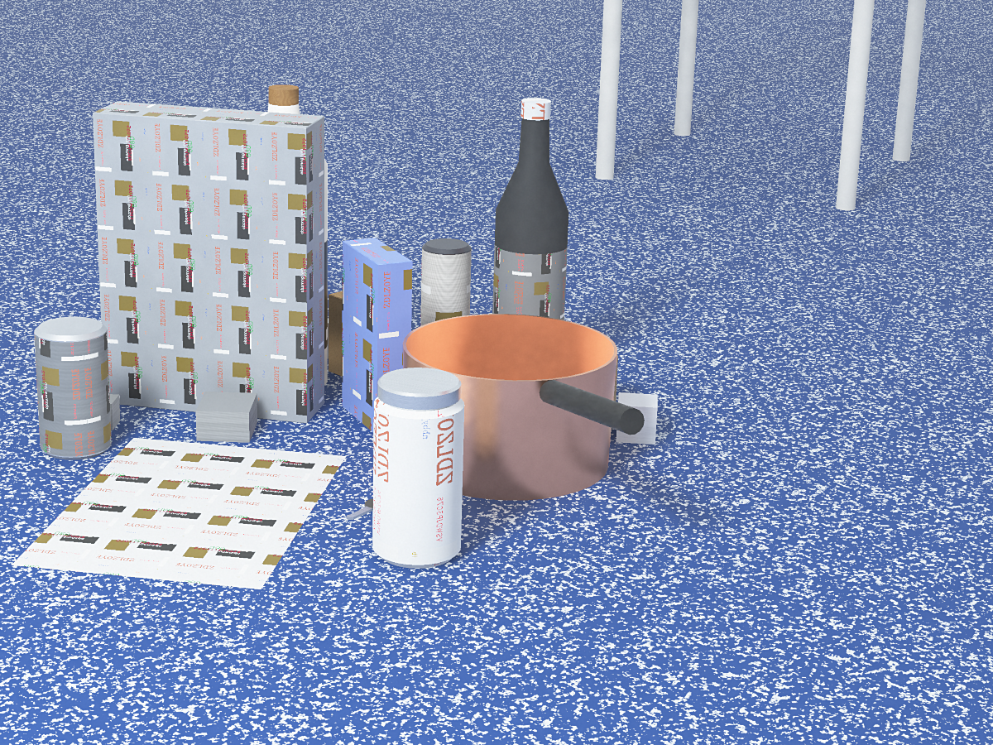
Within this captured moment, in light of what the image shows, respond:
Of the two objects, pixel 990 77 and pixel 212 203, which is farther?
pixel 990 77

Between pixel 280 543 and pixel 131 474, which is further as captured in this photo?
pixel 131 474

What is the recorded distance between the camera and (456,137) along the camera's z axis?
3.175 m

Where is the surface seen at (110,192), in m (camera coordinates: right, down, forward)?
(-0.375, -0.175, 1.836)

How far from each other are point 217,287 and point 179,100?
1644 millimetres

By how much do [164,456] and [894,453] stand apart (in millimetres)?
705

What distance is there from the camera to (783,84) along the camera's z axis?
12.307 feet

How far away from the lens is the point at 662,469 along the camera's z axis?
1784 millimetres

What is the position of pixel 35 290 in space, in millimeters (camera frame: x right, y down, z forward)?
(-556, -99, 2274)

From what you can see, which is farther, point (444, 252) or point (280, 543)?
point (444, 252)

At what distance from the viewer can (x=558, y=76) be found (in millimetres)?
3756

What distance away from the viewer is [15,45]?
153.80 inches

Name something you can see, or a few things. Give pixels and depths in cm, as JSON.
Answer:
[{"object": "box", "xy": [212, 255], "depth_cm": 183.5}, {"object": "jar", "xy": [418, 467], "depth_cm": 152.5}]

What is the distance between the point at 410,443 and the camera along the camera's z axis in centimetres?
151.8

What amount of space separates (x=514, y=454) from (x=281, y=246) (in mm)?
323

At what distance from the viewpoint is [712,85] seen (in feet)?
12.174

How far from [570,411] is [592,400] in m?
0.048

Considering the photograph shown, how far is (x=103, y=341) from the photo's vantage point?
1.747 metres
